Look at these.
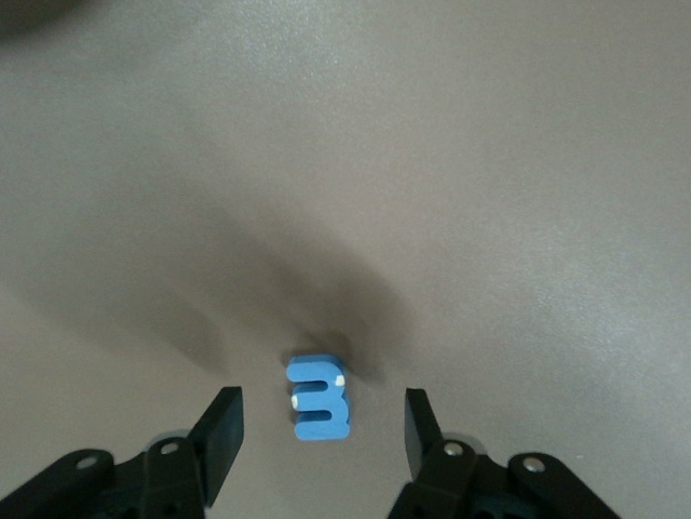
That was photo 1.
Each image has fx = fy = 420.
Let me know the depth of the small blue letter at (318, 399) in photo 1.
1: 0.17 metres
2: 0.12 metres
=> 1
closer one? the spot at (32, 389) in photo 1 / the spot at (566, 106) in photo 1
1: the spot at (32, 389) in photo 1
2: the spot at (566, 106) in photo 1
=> 2
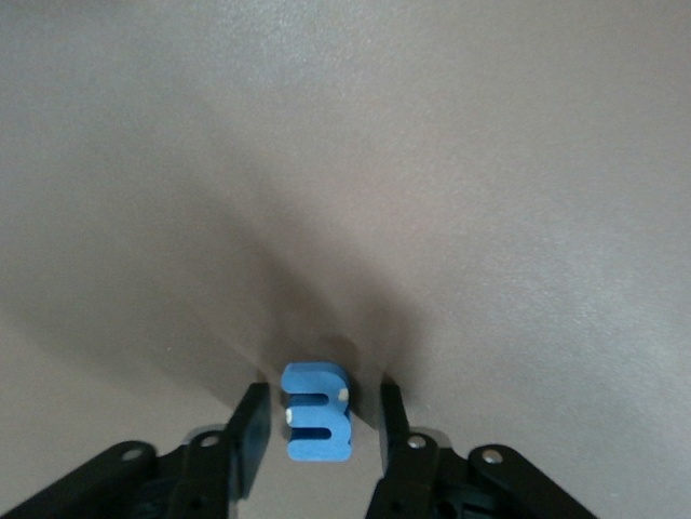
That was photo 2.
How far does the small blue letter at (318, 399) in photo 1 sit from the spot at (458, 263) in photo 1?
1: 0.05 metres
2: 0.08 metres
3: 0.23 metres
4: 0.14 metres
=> 2
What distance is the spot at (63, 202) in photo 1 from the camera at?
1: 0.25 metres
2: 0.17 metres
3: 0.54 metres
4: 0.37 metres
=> 2
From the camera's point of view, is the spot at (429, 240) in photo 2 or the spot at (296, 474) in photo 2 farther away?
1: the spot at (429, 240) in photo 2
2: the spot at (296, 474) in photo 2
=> 2
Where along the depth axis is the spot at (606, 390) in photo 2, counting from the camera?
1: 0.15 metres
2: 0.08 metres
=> 1
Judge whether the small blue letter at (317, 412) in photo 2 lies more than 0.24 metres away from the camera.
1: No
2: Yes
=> 1
